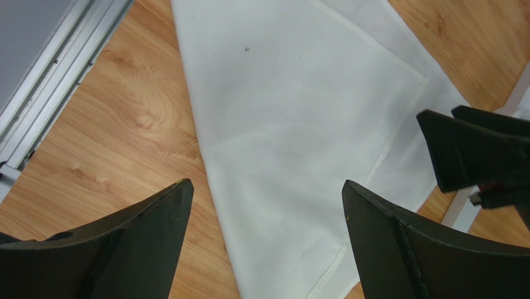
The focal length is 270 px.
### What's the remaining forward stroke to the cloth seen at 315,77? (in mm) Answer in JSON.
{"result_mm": 180}

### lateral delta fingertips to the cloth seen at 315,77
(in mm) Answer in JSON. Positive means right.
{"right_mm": 53}

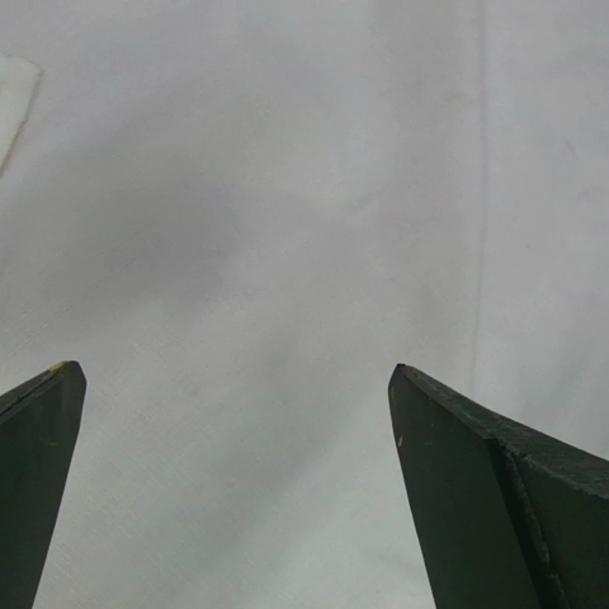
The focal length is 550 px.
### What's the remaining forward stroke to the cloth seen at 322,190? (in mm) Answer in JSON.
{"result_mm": 111}

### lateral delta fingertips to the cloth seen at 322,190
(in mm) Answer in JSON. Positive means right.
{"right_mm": 36}

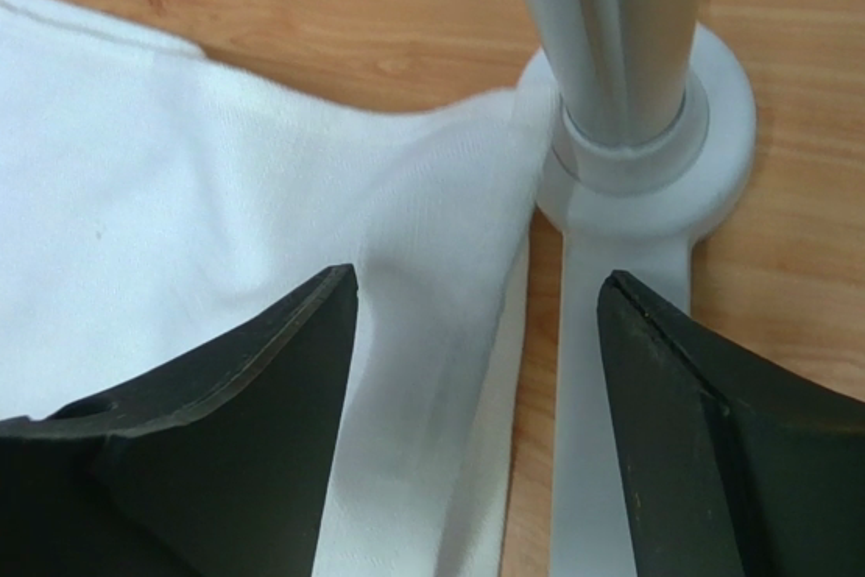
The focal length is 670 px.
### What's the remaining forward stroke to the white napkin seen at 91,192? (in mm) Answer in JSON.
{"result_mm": 66}

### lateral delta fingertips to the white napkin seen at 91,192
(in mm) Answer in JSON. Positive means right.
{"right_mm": -130}

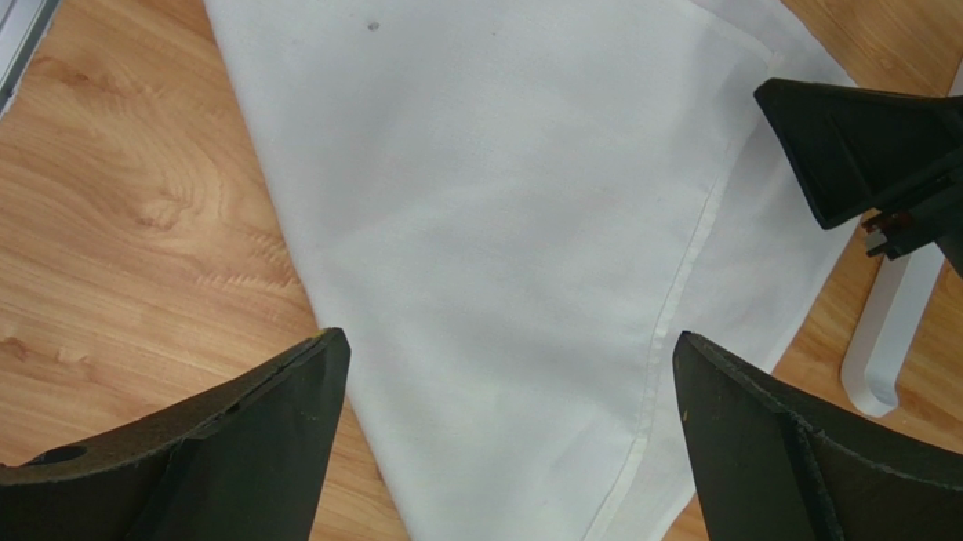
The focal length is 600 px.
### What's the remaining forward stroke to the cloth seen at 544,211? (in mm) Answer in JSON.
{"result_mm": 148}

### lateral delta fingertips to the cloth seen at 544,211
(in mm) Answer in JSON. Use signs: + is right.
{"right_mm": 16}

